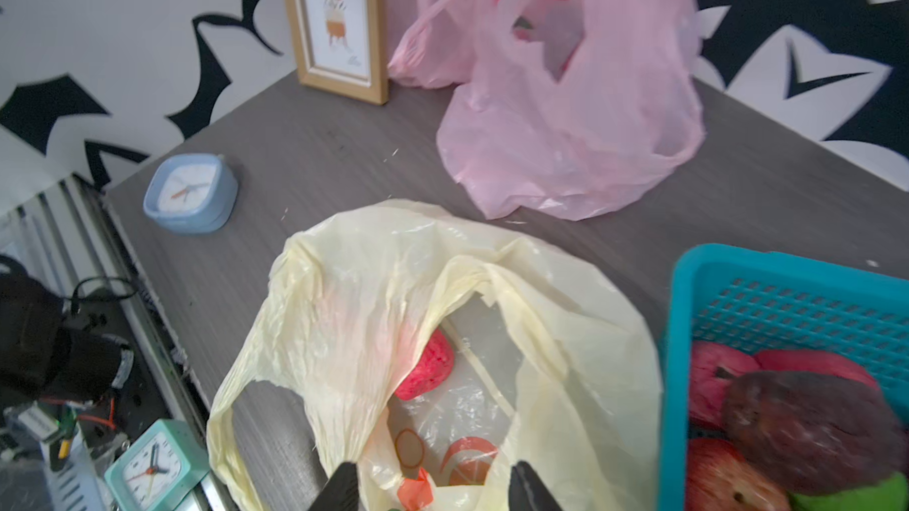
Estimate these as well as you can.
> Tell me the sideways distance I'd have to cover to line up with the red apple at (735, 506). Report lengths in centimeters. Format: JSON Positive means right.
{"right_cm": 18.9}
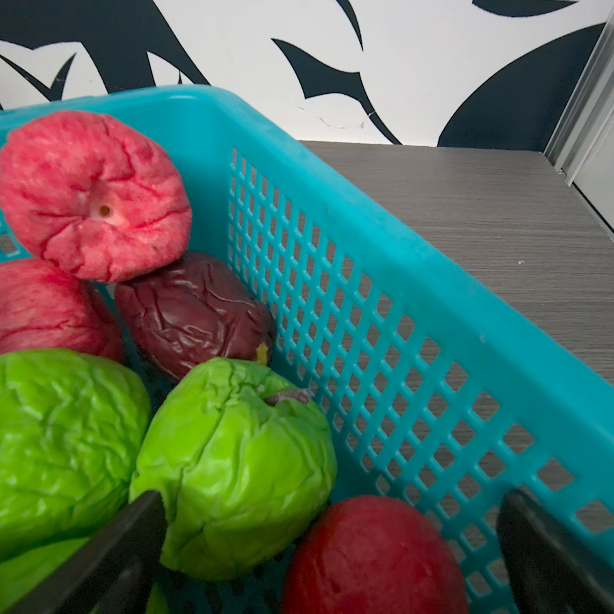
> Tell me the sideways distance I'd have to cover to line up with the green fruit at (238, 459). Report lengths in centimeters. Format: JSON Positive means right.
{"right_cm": -2.8}
